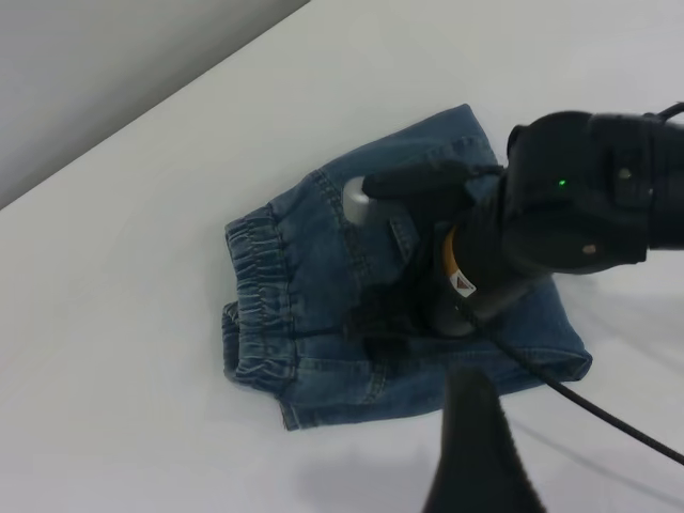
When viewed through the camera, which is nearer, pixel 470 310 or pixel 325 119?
pixel 470 310

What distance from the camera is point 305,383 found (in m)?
0.463

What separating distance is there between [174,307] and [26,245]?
0.445 ft

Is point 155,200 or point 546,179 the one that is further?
point 155,200

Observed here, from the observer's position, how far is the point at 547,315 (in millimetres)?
472

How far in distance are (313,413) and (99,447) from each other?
0.160 metres

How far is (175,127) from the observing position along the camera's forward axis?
55.7 centimetres

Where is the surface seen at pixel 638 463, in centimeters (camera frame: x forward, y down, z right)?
(46.6, 14.1, 20.4)

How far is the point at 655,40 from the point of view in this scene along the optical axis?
1.814 feet

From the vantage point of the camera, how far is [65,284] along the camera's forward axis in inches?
20.66

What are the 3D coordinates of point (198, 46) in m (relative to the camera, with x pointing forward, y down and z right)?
(0.579, -0.192, -0.133)

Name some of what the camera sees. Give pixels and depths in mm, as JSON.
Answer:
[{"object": "waistband", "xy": [255, 311], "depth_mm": 472}, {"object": "pants", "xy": [309, 353], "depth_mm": 464}]

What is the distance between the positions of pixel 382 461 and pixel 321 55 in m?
0.342

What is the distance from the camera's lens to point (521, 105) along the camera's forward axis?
0.540 meters

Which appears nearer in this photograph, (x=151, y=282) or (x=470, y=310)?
(x=470, y=310)

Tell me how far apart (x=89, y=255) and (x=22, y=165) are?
109 millimetres

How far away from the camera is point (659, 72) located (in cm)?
54.2

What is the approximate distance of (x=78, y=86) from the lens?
20.89 inches
